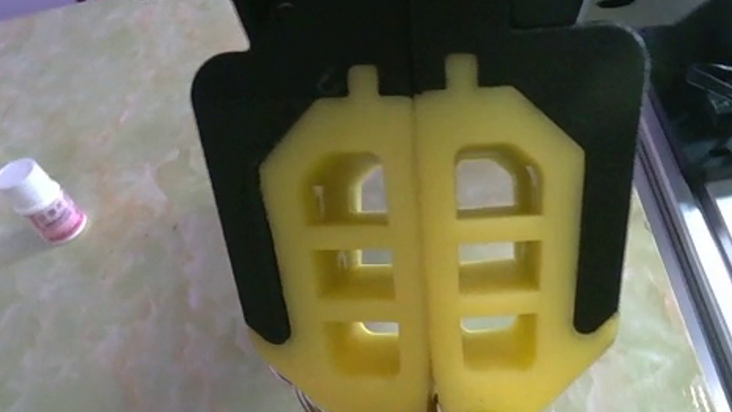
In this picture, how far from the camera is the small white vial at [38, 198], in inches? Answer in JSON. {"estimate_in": 14.4}
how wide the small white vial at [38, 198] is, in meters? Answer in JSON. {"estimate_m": 0.026}
